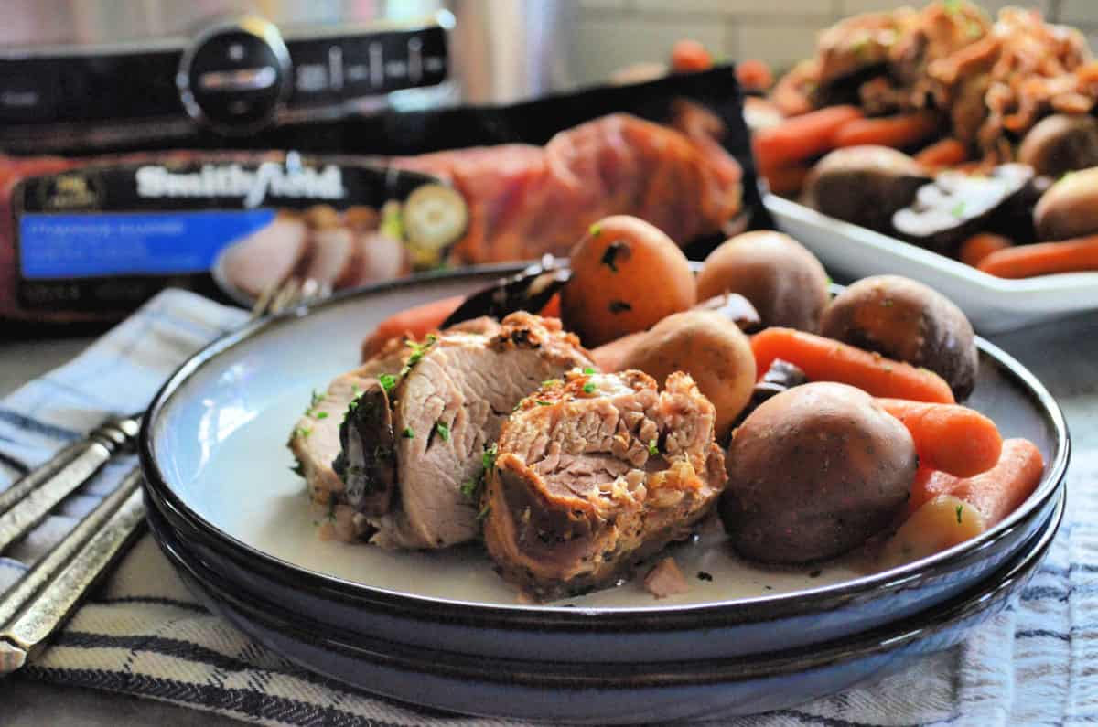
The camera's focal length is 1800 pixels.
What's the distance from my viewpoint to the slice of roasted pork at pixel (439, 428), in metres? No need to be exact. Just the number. 0.50
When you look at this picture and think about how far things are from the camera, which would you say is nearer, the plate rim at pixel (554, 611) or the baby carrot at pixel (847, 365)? plate rim
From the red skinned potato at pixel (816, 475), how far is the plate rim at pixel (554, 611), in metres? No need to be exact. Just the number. 0.10
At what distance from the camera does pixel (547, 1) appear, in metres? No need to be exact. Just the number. 0.89
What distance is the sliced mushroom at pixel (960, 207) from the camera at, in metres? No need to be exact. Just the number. 0.75
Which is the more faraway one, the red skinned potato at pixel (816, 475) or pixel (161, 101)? pixel (161, 101)
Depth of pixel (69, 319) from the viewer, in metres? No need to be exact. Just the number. 0.77
